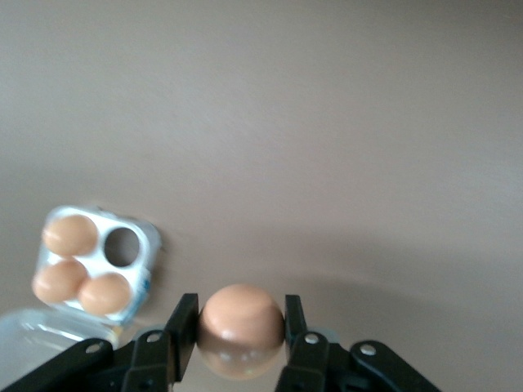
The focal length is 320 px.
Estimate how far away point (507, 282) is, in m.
0.294
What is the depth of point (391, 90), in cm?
29.6
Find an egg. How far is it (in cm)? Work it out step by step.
Position in the image: (69, 236)
Endpoints: (68, 216), (71, 255)
Size in the image = √((71 − 68)² + (255 − 216)²) = 39 px
True size ≈ 3.7 cm
Depth = focal length × true size ÷ size in the image = 320 × 3.7 ÷ 39 = 30.4 cm
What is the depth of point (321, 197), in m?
0.308
